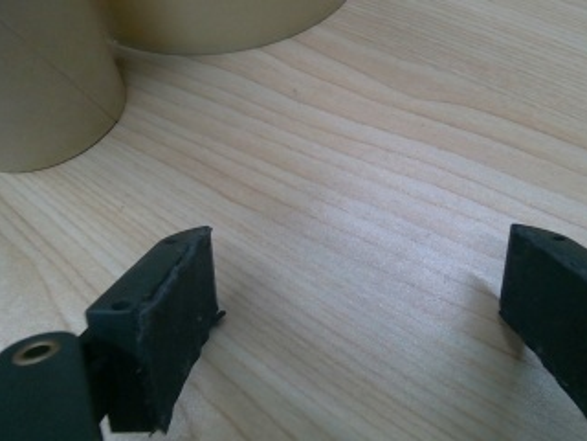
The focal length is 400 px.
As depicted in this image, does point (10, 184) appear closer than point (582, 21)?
Yes

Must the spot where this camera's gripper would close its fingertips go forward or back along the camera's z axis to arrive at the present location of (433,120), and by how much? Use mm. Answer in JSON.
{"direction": "forward", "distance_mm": 22}

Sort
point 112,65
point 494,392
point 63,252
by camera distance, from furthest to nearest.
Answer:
point 112,65
point 63,252
point 494,392

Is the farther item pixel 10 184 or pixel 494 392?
pixel 10 184

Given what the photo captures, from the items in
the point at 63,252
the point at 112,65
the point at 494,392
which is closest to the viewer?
the point at 494,392

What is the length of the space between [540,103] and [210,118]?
0.116m

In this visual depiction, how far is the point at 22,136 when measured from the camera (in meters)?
0.120

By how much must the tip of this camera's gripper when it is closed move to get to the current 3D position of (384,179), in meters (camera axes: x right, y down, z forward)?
(0.010, -0.019, 0.012)

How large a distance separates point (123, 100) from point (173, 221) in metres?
0.054

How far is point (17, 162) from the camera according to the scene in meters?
0.128

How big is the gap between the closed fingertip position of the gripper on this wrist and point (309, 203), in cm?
2.0

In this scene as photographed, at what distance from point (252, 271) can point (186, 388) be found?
0.033 m

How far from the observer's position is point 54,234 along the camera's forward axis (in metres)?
0.120

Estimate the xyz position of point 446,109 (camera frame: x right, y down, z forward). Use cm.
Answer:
(5.4, -3.9, 13.5)

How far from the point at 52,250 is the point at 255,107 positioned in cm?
7.6

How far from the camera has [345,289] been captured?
0.106 meters

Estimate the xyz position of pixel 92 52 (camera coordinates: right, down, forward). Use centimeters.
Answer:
(-6.0, -5.0, 12.4)

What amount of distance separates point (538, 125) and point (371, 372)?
101mm

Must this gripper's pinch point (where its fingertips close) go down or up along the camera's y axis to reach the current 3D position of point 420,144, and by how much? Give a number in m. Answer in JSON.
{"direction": "up", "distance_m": 0.032}

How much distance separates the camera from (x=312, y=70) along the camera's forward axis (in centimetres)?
14.9

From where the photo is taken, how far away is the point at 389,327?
0.100m

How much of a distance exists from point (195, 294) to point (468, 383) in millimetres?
67

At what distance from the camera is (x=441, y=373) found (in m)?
0.094

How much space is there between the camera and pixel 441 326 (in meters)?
0.100

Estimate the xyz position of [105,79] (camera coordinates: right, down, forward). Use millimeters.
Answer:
(-60, -45, 132)

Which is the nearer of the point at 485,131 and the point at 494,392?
the point at 494,392

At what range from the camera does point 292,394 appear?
0.309ft
